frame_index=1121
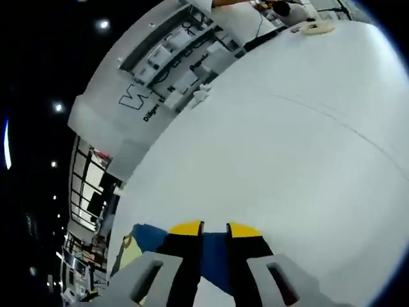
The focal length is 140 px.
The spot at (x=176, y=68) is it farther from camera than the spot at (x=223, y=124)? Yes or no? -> yes
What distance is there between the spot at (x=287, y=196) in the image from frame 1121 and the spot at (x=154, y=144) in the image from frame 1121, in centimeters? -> Estimated: 98.3 cm.
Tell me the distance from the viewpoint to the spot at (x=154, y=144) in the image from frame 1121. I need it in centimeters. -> It's 95.4 cm away.
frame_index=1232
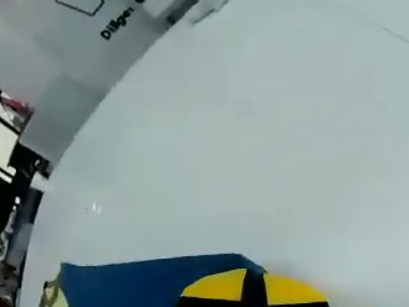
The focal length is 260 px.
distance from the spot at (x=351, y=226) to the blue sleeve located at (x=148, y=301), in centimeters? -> Looks like 18.6 cm.
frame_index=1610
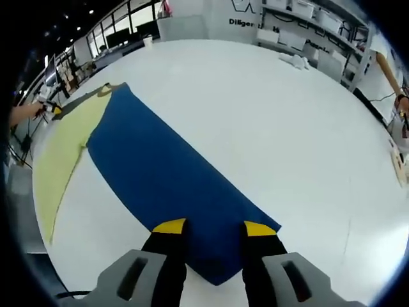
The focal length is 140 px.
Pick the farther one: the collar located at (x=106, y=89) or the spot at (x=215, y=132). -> The farther one is the collar located at (x=106, y=89).
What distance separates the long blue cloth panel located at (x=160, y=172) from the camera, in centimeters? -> Estimated at 14.7 cm.
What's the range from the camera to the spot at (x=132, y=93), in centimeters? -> 24.9 cm, roughly.
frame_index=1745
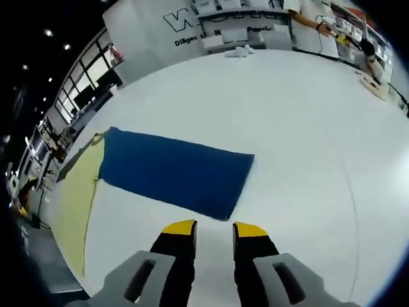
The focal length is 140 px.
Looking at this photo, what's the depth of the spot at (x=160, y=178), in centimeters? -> Its depth is about 18.6 cm.
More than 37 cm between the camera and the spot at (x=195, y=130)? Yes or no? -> no
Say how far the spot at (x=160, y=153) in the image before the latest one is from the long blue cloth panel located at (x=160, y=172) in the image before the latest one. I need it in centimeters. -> That's roughly 2.7 cm.
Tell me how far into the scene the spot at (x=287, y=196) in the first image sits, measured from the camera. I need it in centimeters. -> Roughly 14.0 cm.
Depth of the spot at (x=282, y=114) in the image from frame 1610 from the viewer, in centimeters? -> Depth: 20.5 cm.
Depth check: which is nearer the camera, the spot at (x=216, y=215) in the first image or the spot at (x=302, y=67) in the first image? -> Looks like the spot at (x=216, y=215) in the first image.
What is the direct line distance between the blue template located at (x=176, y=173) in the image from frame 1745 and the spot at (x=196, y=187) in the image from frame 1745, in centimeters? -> roughly 4.1 cm
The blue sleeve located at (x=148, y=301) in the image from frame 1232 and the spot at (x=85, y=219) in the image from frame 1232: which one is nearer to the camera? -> The blue sleeve located at (x=148, y=301) in the image from frame 1232, I think.
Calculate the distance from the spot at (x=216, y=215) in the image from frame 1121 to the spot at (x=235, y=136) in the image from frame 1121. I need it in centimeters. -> 16.4 cm
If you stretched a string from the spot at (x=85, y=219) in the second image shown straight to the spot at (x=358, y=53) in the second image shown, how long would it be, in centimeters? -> About 49.0 cm apart.
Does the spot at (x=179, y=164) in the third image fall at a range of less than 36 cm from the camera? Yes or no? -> yes
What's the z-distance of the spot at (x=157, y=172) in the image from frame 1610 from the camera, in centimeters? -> About 14.7 cm.
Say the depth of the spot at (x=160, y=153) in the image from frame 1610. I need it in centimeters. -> Roughly 16.0 cm from the viewpoint.
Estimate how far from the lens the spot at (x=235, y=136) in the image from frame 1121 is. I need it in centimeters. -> Around 28.0 cm.
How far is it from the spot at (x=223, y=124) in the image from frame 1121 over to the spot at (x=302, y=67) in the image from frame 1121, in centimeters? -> It comes to 28.0 cm.
